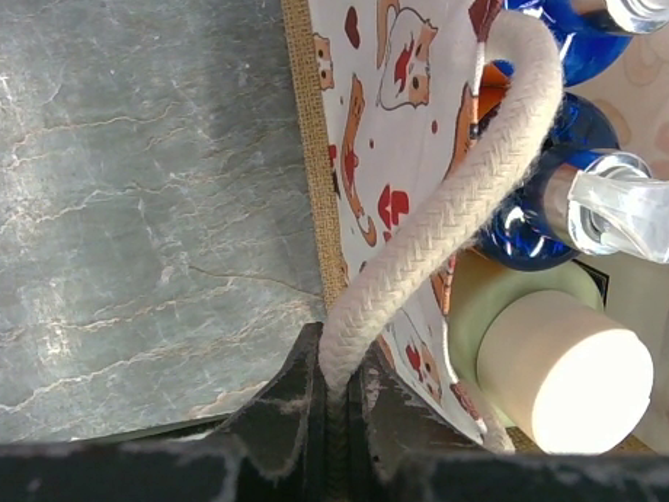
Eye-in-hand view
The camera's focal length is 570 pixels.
Query: Can you tell me which is farther away, the surface at 458,287 or the surface at 361,383?
Result: The surface at 458,287
Query: How far is the surface at 92,234 from me, looking through this camera? A rough figure will do.
Result: ~26 cm
Query: the surface at 618,376 further than 30 cm from cam
Result: No
Query: If I'm looking through this camera, how far away is the surface at 640,176? A rough figure will do.
Result: ~14 cm
Query: i need the depth for the surface at 89,29
A rough figure will do.
Result: ~24 cm
